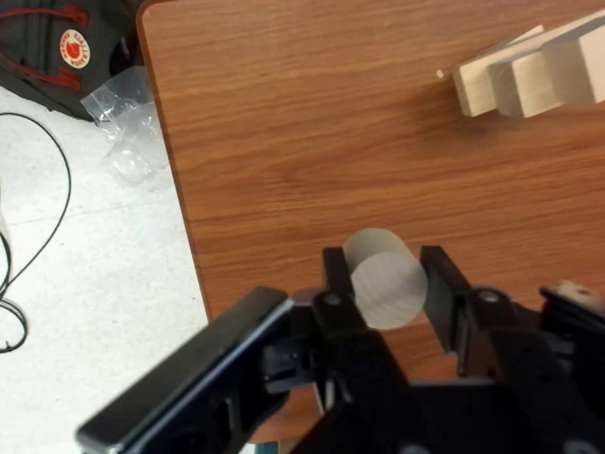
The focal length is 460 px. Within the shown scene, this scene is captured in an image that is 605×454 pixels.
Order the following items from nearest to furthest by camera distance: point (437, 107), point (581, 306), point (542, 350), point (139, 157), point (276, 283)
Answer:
1. point (542, 350)
2. point (581, 306)
3. point (437, 107)
4. point (276, 283)
5. point (139, 157)

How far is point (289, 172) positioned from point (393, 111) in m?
0.08

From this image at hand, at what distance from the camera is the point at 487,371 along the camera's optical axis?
104mm

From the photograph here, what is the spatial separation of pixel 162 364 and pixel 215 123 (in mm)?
240

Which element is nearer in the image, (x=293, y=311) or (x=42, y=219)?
(x=293, y=311)

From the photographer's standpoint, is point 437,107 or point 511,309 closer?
point 511,309

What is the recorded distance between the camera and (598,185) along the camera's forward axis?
0.33 m

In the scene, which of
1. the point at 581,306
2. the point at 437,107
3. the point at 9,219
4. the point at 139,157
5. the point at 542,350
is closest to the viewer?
the point at 542,350

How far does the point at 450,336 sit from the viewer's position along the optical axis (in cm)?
14.0

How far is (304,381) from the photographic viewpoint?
0.408 ft

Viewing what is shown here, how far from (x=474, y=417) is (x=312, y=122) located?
0.25 m

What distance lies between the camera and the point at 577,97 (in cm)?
20.7

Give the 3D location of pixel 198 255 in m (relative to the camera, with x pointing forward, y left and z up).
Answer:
(0.335, 0.075, -0.021)

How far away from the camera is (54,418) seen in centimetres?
127.3

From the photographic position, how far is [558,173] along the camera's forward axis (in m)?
0.32

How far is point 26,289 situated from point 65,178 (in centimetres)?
31.1

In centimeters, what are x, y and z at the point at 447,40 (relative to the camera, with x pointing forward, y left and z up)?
(30.2, -9.5, 12.2)

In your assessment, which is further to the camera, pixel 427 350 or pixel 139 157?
pixel 139 157

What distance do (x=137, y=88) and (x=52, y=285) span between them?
0.59 m

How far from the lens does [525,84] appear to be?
0.735 feet

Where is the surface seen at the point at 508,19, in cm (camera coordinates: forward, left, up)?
(29.9, -13.4, 13.5)

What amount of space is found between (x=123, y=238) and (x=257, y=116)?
3.013ft

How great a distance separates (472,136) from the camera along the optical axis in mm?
318
